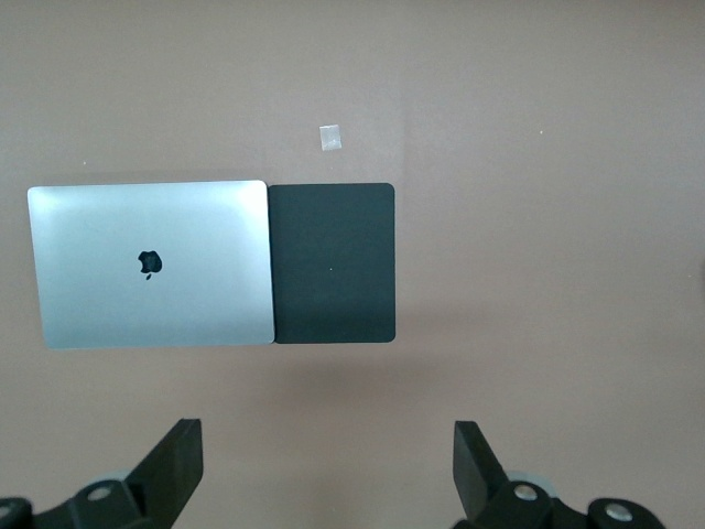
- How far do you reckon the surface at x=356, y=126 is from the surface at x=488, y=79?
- That's roughly 169 millimeters.
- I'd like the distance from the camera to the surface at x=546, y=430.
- I'd estimate 581 millimeters.
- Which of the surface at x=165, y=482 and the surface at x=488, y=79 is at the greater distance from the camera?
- The surface at x=488, y=79 is further.
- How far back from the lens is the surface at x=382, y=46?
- Somewhere near 507 millimeters.
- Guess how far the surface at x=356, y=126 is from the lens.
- Roughly 521 millimeters.
